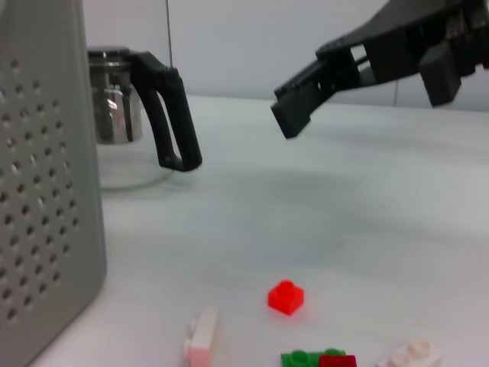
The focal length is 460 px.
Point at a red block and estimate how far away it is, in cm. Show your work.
Location: (286, 297)
Endpoints: (277, 310), (294, 285)
Size in the image = sqrt((294 - 277)^2 + (310 - 285)^2) = 30 px
Real size ≈ 1.7 cm
Distance = focal length * real size / size in the image = 460 * 1.7 / 30 = 26.1 cm
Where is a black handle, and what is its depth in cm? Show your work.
Location: (151, 78)
Endpoints: (146, 52), (187, 171)
Size in the image = sqrt((187 - 146)^2 + (171 - 52)^2) = 126 px
Real size ≈ 10.9 cm
Distance = focal length * real size / size in the image = 460 * 10.9 / 126 = 39.8 cm
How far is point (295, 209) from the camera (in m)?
0.396
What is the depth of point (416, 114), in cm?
68.9
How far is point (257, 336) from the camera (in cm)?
25.2
